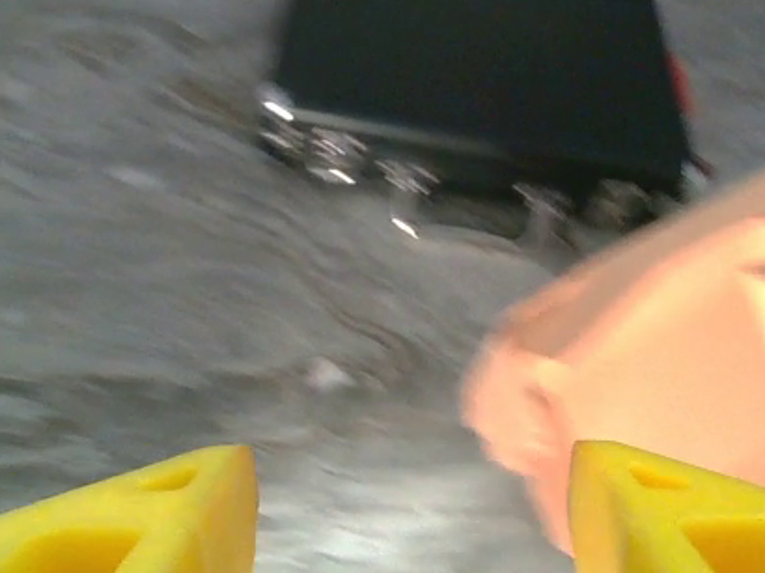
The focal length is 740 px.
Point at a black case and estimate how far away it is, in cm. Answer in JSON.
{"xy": [484, 75], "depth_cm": 49.9}
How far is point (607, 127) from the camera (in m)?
0.495
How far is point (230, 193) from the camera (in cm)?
47.9
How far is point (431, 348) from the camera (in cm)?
44.6
